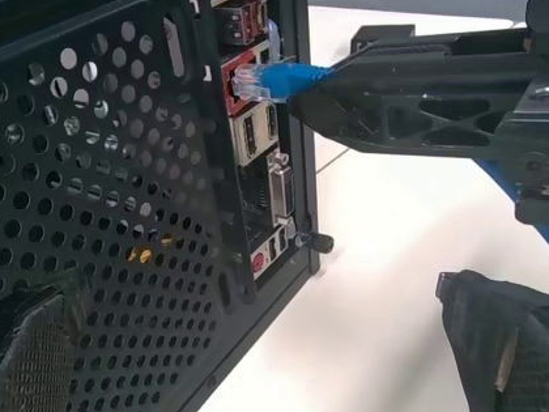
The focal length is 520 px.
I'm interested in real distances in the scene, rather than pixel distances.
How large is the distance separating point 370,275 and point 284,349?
0.066m

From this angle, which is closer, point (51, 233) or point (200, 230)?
point (51, 233)

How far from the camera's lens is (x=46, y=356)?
7.6cm

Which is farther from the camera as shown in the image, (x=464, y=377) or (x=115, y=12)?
(x=115, y=12)

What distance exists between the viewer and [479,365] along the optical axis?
0.289ft

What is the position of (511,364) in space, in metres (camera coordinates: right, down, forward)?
(0.035, 0.024, 0.078)

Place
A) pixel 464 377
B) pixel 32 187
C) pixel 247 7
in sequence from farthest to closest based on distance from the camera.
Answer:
1. pixel 247 7
2. pixel 32 187
3. pixel 464 377

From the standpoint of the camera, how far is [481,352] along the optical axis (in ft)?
0.288

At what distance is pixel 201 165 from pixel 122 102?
0.138 feet

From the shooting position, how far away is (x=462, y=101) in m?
0.131

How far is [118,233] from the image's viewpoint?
0.482 feet

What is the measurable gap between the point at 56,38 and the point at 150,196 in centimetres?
5.4

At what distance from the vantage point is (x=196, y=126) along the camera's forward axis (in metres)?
0.167

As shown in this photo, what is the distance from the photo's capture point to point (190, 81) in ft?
0.526

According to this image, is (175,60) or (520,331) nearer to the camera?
(520,331)

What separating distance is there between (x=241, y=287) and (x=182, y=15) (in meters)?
0.111

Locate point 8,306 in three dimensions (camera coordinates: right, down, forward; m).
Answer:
(-0.042, 0.016, 0.077)

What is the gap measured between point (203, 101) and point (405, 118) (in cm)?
6.3

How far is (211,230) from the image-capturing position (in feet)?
0.610

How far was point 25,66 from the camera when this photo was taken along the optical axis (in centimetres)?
11.1

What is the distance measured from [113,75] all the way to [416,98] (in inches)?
3.08

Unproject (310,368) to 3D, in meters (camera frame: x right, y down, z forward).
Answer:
(0.016, 0.072, 0.228)

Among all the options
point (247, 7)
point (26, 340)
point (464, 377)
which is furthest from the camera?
point (247, 7)
